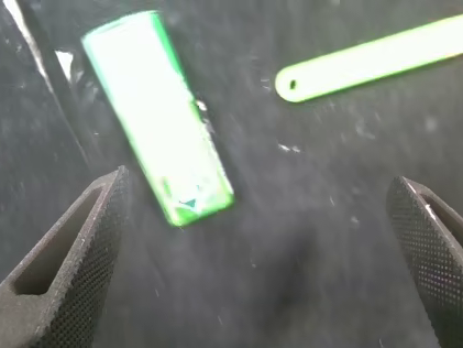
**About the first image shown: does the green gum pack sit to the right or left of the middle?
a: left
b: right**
a

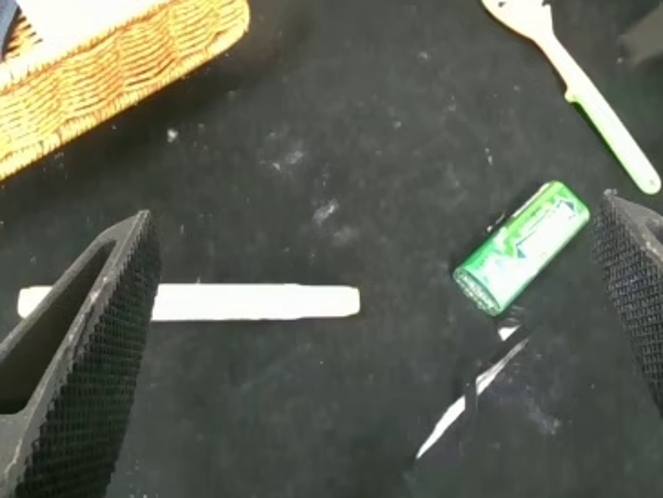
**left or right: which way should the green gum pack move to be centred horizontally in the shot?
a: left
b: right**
a

